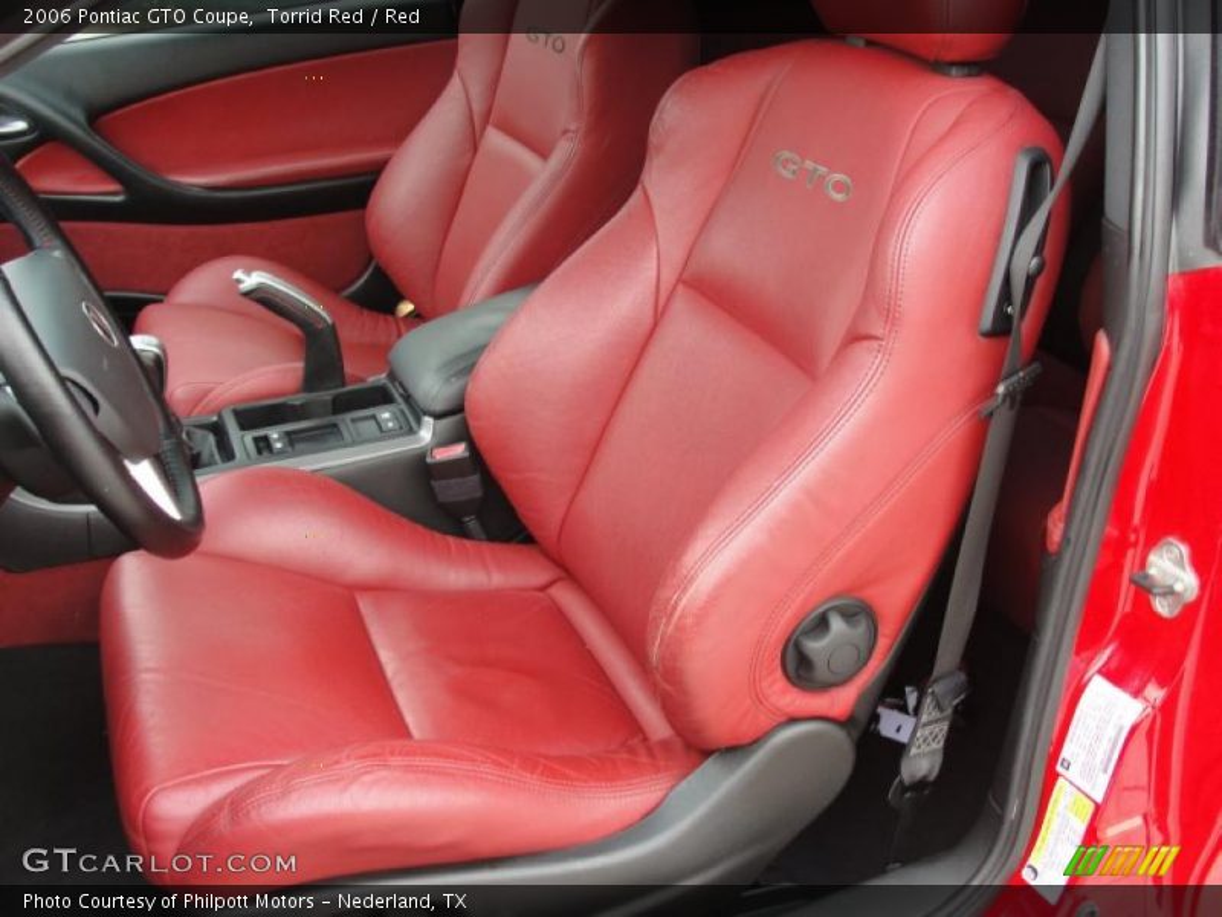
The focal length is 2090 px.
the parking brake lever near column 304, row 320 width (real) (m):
0.04
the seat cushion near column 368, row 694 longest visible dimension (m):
0.53
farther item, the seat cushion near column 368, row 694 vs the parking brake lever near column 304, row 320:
parking brake lever
